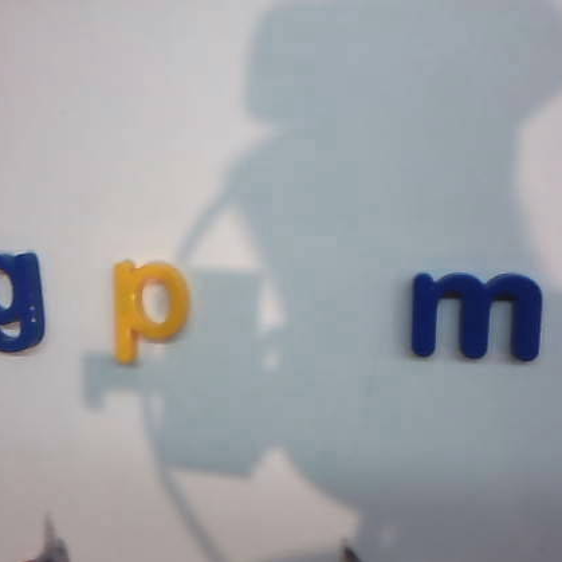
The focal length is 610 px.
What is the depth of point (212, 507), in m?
0.200
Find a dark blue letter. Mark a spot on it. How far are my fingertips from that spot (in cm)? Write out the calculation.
Where the fingertips would meet: pixel (201, 557), depth ≈ 9.6 cm
Dark blue letter: pixel (26, 311), depth ≈ 19.7 cm
Ahead = object depth − fingertip depth = 19.7 − 9.6 = 10.1 cm
Right of the fingertips ≈ -6.6 cm
Down from the fingertips ≈ -4.0 cm
Total distance = √(ahead² + right² + down²) = √(10.1² + (-6.6)² + (-4.0)²) = 12.7 cm
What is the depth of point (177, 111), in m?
0.179
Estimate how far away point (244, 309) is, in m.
0.185
